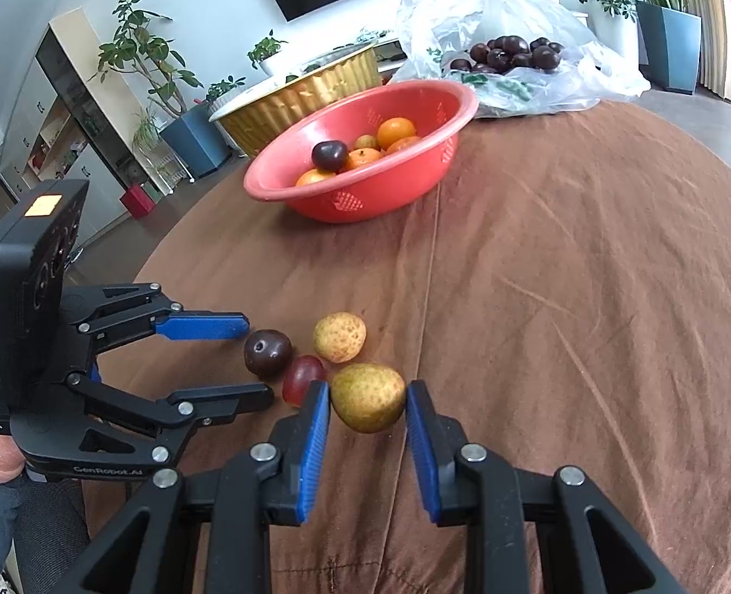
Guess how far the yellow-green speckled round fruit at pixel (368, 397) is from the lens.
roughly 4.3 inches
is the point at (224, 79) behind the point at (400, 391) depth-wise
yes
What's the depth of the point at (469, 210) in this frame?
roughly 8.3 inches
